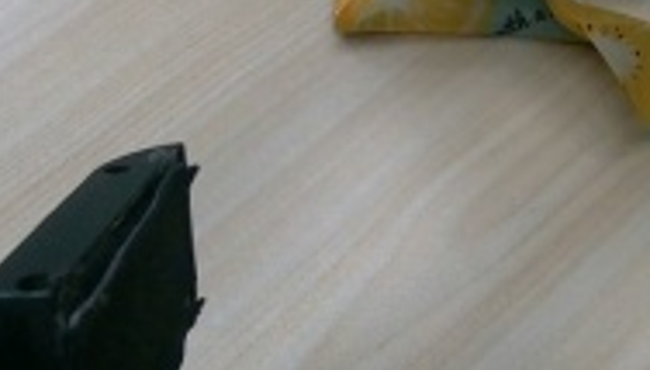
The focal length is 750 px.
Q1. depth from camera for the spot at <305, 63>
(A) 20 cm (B) 173 cm (C) 41 cm (D) 84 cm
A1. (A)

Q2. Say the depth of the spot at <475, 133>.
(A) 11 cm (B) 19 cm (C) 31 cm
A2. (B)

Q3. What's the camera's distance to the spot at <267, 81>?
(A) 20 cm (B) 11 cm
A3. (A)

Q4. Ranking the spot at <416, 330> and the spot at <440, 63> by distance from the camera, which comes out farther?
(A) the spot at <416, 330> (B) the spot at <440, 63>
A4. (B)

Q5. The spot at <330, 202> — depth?
(A) 18 cm (B) 26 cm
A5. (A)

Q6. Depth of the spot at <406, 167> from the viewer?
(A) 48 cm (B) 30 cm (C) 78 cm (D) 18 cm
A6. (D)

